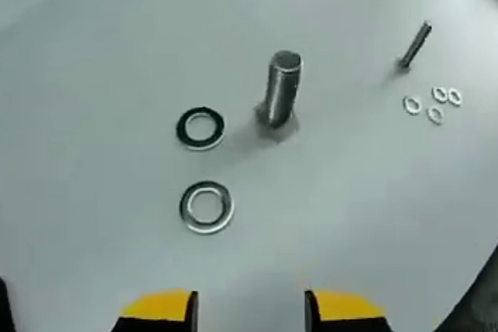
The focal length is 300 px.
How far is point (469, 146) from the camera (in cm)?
22.1
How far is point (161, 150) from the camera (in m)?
0.212
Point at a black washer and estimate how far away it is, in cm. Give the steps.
Location: (198, 144)
Opposite edges: (177, 127), (223, 127)
Span in pixels = 223 − 177 = 46 px
True span ≈ 3.5 cm
Depth = focal length × true span / span in pixels = 300 × 3.5 / 46 = 22.8 cm
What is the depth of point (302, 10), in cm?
28.3
